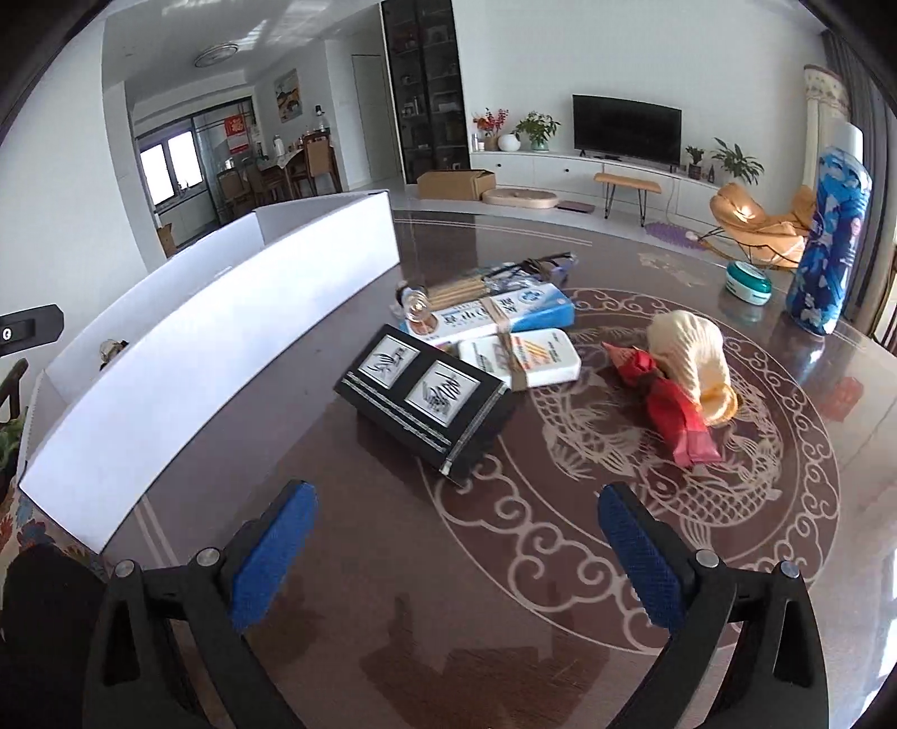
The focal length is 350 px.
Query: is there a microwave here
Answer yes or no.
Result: No
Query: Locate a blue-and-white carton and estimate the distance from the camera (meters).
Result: x=499, y=314, 0.269 m
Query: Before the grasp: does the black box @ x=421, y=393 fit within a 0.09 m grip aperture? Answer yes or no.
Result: Yes
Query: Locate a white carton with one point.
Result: x=522, y=359
